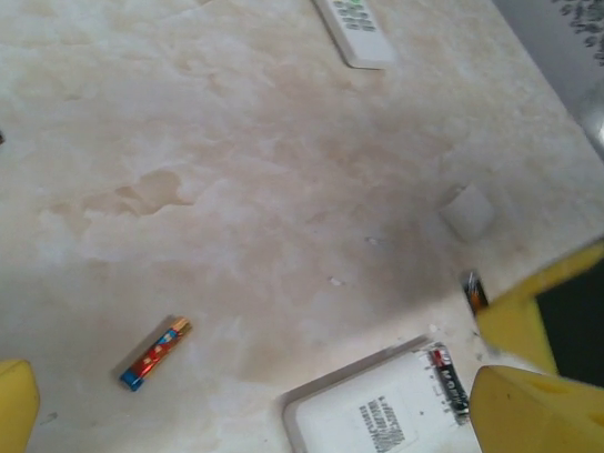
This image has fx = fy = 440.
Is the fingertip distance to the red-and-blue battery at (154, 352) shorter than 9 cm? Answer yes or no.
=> no
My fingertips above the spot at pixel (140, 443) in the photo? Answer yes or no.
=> Yes.
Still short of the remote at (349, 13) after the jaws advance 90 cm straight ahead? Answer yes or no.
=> no
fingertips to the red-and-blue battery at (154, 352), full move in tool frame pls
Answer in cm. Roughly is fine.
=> The TCP reaches the red-and-blue battery at (154, 352) after a tool-frame translation of 5 cm to the left, 8 cm down and 9 cm forward.
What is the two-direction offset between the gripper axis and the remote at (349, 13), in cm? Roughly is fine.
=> To line the gripper up with the remote at (349, 13) in its own frame, it should move 9 cm to the right and 7 cm up.
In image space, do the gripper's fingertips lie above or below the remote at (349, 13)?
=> In the image, the gripper's fingertips are below the remote at (349, 13).
